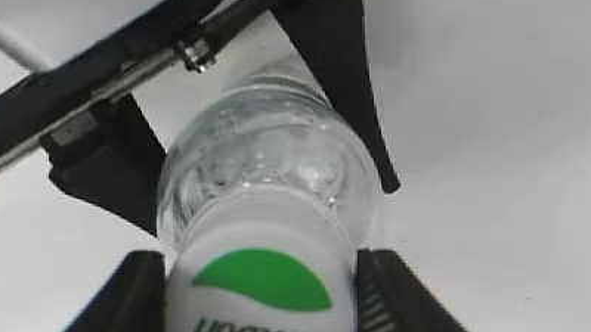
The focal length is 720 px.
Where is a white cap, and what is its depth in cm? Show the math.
Location: (260, 291)
Edges: (167, 299), (353, 299)
Span in the image = 353 - 167 = 186 px
Actual span ≈ 2.9 cm
Depth = focal length · actual span / span in the image = 720 · 2.9 / 186 = 11.2 cm
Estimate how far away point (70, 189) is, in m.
0.202
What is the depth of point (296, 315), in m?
0.109
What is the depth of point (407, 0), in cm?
28.0
